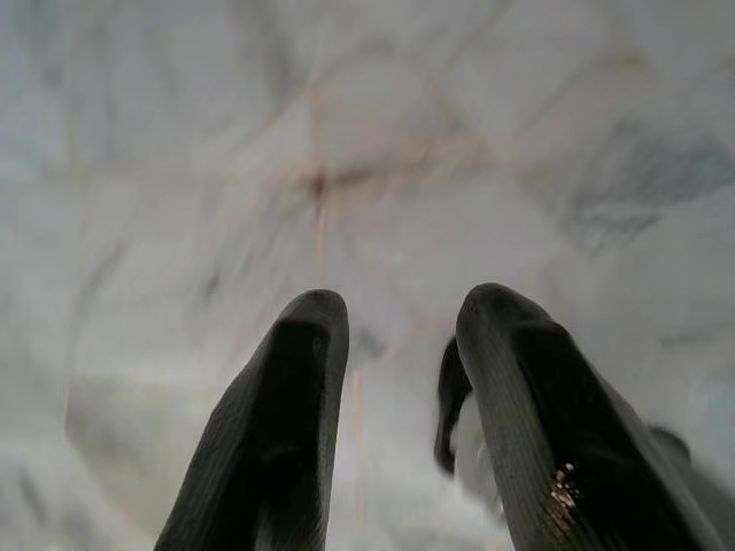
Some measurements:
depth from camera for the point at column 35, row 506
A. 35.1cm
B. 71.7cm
B. 71.7cm
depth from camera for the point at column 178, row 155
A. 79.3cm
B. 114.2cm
A. 79.3cm
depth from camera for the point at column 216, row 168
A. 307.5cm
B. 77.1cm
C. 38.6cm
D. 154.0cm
B. 77.1cm
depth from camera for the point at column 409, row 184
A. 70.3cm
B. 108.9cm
A. 70.3cm
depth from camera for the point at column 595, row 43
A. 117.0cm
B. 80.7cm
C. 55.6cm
B. 80.7cm
